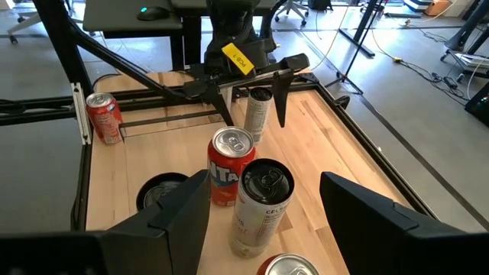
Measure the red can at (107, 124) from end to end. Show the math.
Physical size ≈ 12.8 cm
Edge pixels: (98, 93), (113, 144)
Size in the image = √((113 - 98)² + (144 - 93)²) = 53 px
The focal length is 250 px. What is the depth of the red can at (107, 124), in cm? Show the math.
Distance from the camera = focal length · physical size / size in the image = 250 · 12.8 / 53 = 60.4 cm
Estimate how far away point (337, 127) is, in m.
0.790
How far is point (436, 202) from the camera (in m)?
1.717
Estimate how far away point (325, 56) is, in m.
2.998
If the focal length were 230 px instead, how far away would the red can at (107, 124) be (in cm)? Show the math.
Distance from the camera = focal length · physical size / size in the image = 230 · 12.8 / 53 = 55.5 cm
